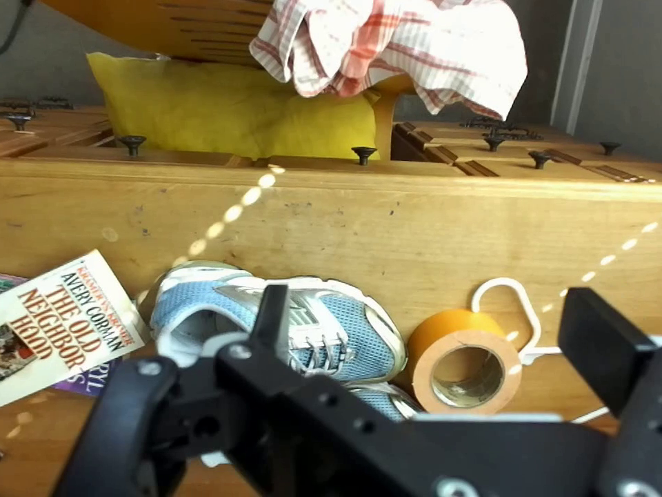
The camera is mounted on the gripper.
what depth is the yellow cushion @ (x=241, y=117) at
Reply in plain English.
I'd say 0.727 m.
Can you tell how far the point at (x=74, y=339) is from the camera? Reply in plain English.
0.507 m or so.
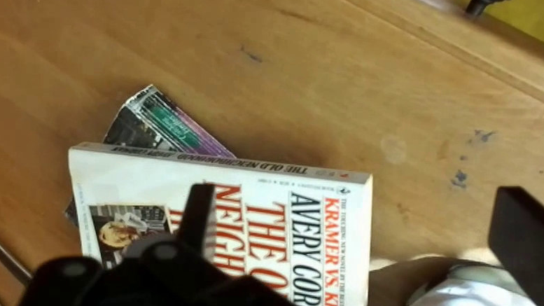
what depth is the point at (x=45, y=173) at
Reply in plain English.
I'd say 0.384 m.
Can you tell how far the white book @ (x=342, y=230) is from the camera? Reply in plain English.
0.252 m or so.
